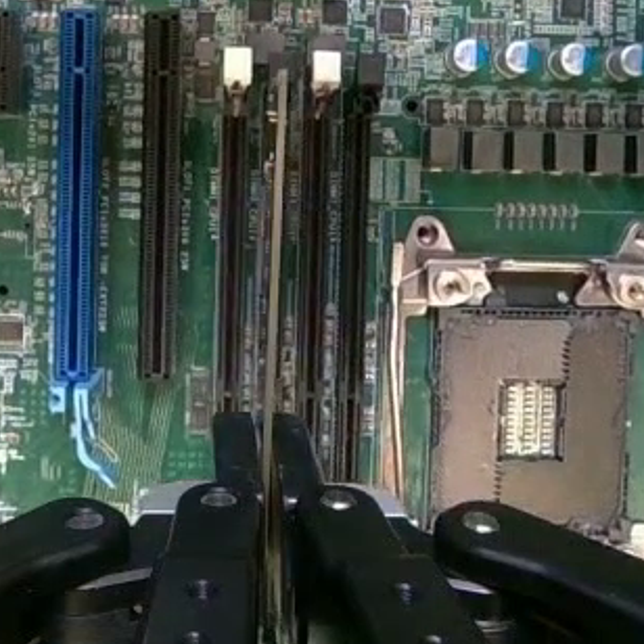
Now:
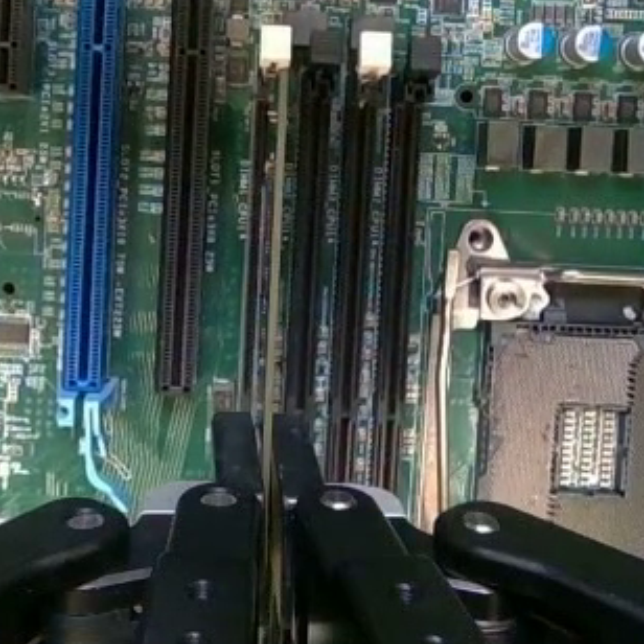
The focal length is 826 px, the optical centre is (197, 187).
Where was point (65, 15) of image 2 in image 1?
[49, 41]
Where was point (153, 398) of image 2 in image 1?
[137, 386]
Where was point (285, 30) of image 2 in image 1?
[246, 50]
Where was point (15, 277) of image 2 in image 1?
[8, 279]
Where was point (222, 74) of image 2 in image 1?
[191, 91]
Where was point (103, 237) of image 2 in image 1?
[87, 240]
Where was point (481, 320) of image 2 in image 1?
[430, 307]
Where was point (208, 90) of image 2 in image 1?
[178, 106]
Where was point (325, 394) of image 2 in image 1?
[291, 377]
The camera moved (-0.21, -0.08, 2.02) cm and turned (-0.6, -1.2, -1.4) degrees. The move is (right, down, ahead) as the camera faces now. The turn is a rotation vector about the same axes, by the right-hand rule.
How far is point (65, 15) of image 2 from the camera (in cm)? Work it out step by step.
Match in image 1: (49, 41)
Lens distortion: small
Without the rotation = (49, 41) rotated by (0.6, 1.2, 1.4) degrees = (70, 29)
Shift in y = 29 - 15 = 14 px
Pixels from centre = 29 - 187 = -158 px
Depth = (focal length * move down - pixels from centre * move ahead) / shift = (826 * (-0.08) - (-158) * 2.02) / 14 = (-66.08 - (-319.16)) / 14 = 253.08 / 14 = 18.1 cm
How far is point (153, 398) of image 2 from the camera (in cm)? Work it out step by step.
Match in image 1: (137, 386)
Lens distortion: small
Without the rotation = (137, 386) rotated by (0.6, 1.2, 1.4) degrees = (150, 375)
Shift in y = 375 - 398 = -23 px
Pixels from centre = 375 - 187 = 188 px
Depth = (focal length * move down - pixels from centre * move ahead) / shift = (826 * (-0.08) - 188 * 2.02) / (-23) = (-66.08 - 379.76) / (-23) = -445.84 / (-23) = 19.4 cm
